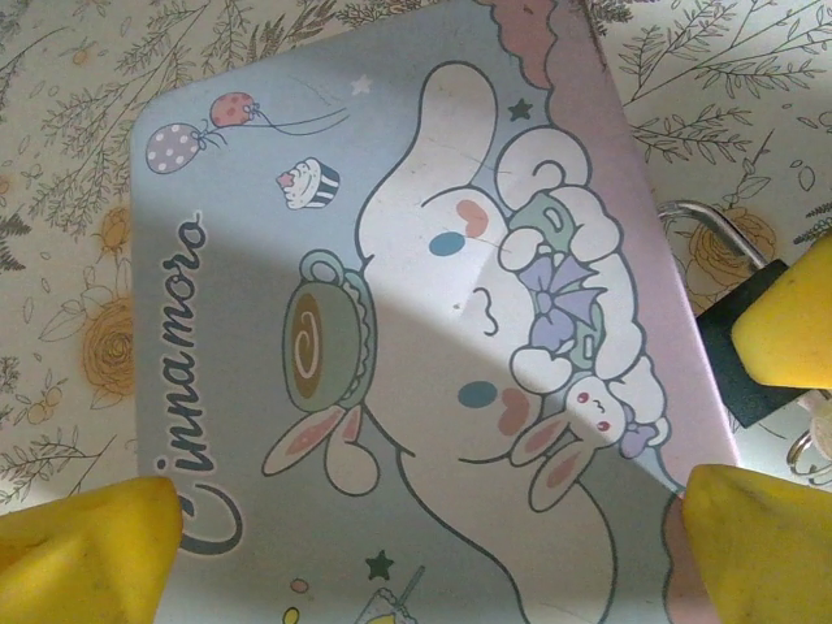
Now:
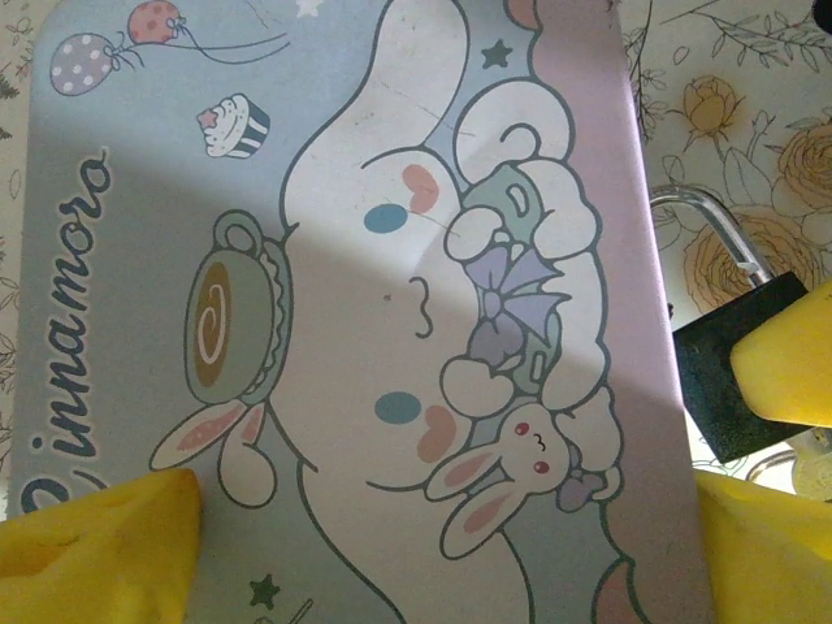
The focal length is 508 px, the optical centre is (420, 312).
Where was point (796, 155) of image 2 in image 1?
[703, 239]
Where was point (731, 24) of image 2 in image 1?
[635, 126]
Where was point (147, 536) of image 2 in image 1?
on the gripper
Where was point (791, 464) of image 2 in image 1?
hidden
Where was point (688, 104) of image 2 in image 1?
hidden
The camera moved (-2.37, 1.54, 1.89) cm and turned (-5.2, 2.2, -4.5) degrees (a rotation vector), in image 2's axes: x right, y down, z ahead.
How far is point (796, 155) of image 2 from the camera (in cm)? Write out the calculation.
Match in image 1: (703, 239)
Lens distortion: small
Without the rotation = (703, 239) rotated by (5.2, -2.2, 4.5) degrees = (689, 215)
Parallax in x = 689 - 796 = -107 px
Pixels from centre = 689 - 420 = 269 px
Depth = (focal length * move right - pixels from centre * move ahead) / parallax = (508 * (-2.37) - 269 * 1.89) / (-107) = (-1203.96 - 508.41) / (-107) = -1712.37 / (-107) = 16.0 cm
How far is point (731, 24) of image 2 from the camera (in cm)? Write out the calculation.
Match in image 1: (635, 126)
Lens distortion: small
Without the rotation = (635, 126) rotated by (5.2, -2.2, 4.5) degrees = (636, 93)
Parallax in x = 636 - 731 = -95 px
Pixels from centre = 636 - 420 = 216 px
Depth = (focal length * move right - pixels from centre * move ahead) / parallax = (508 * (-2.37) - 216 * 1.89) / (-95) = (-1203.96 - 408.24) / (-95) = -1612.2 / (-95) = 17.0 cm
